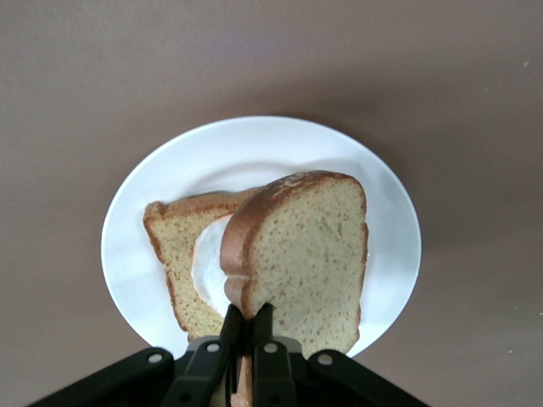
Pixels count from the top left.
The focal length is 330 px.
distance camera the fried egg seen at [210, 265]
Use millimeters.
Roughly 222 millimeters from the viewpoint.
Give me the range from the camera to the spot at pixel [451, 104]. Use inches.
The depth is 8.7 inches.
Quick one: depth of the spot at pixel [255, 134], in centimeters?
The camera is 19.5 centimeters from the spot at pixel [255, 134].
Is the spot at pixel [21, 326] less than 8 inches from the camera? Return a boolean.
False
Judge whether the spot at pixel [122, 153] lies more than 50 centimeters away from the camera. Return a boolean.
False
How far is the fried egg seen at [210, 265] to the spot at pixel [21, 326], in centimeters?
Looks like 20.3 centimeters.
